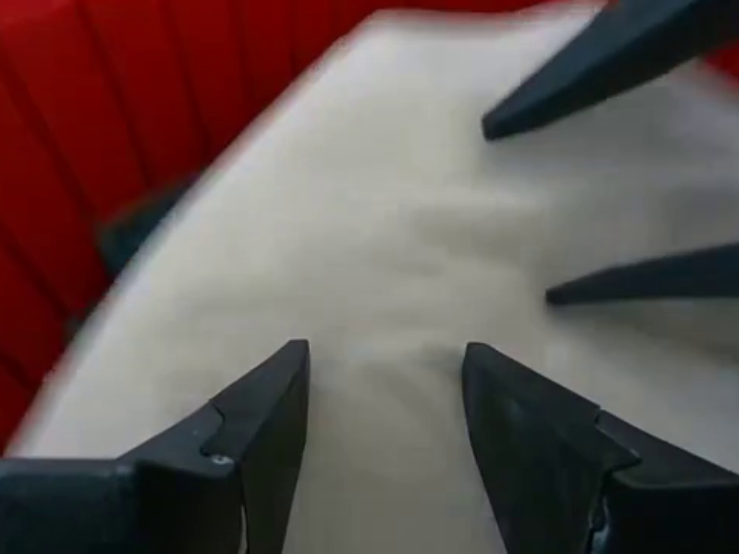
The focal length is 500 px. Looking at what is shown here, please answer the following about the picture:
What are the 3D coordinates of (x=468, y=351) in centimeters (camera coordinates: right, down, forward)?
(2.0, 1.5, 10.4)

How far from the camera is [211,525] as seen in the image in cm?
4.8

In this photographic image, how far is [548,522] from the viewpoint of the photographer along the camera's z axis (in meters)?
0.072

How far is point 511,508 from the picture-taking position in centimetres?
8.3

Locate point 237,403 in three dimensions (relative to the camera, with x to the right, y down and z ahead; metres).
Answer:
(-0.020, 0.019, 0.073)

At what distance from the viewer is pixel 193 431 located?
0.064m

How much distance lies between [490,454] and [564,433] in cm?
2.5

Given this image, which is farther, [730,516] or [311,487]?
[311,487]

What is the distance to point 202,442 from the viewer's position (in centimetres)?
6.2

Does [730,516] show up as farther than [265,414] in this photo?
No

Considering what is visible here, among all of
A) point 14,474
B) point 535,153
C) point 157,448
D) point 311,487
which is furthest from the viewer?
point 535,153

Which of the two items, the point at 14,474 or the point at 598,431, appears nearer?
the point at 14,474

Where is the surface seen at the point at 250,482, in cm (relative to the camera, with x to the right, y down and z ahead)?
(-1.5, 2.6, 6.1)

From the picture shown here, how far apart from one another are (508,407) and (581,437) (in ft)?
0.055

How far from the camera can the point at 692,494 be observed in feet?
0.154

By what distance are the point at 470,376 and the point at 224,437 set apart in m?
0.055

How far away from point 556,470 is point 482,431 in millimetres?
26

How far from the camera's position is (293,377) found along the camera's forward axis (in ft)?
0.278

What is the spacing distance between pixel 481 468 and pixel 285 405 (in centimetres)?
4.2

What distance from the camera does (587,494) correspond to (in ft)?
0.205

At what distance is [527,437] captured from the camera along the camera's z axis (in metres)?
0.077

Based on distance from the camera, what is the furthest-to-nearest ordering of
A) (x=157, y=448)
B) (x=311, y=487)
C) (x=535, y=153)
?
(x=535, y=153)
(x=311, y=487)
(x=157, y=448)

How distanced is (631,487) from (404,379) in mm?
60
